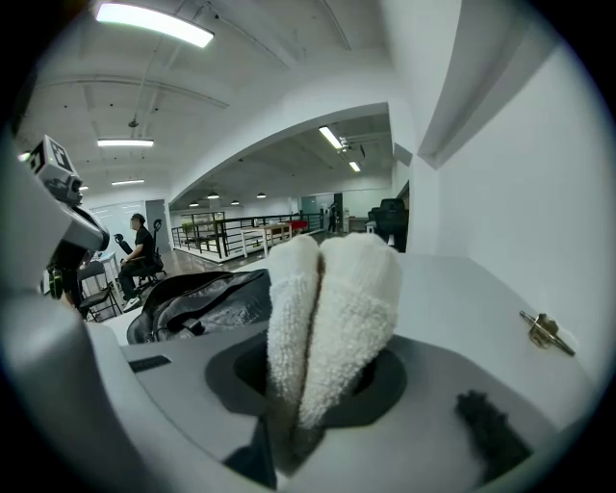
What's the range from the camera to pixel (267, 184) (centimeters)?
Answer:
494.2 cm.
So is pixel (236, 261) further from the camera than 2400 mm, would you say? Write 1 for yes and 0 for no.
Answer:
1
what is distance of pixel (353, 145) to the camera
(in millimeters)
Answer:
3357 mm.
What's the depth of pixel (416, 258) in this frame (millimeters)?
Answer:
557 mm.
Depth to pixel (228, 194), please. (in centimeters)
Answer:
488.7 cm.
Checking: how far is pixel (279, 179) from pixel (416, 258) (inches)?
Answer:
210.2 in.
